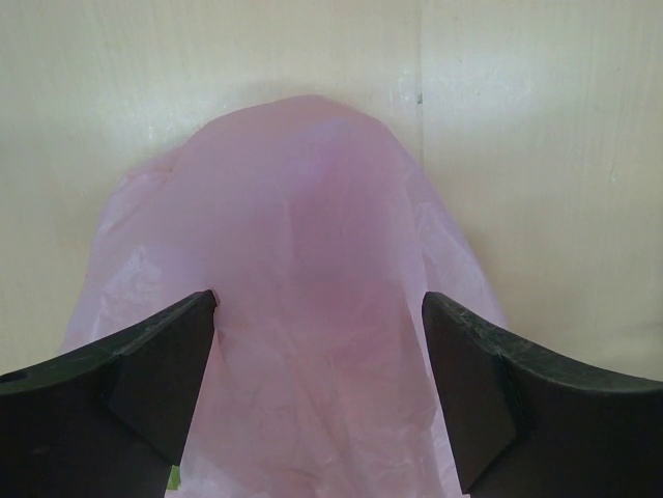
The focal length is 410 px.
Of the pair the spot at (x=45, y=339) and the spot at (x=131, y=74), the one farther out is the spot at (x=45, y=339).
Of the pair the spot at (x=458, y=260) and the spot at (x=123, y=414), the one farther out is the spot at (x=458, y=260).
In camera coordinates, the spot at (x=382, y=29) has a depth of 0.247 metres.
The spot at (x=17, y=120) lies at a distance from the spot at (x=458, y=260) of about 0.283 metres.
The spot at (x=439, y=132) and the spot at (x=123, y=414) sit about 0.244 metres from each other.
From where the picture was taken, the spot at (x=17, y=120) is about 0.247 metres away.
